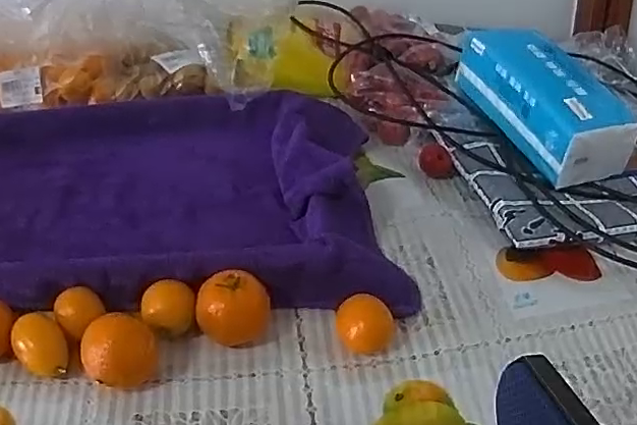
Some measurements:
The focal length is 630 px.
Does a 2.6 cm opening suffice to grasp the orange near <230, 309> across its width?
No.

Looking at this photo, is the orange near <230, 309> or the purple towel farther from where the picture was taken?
The purple towel.

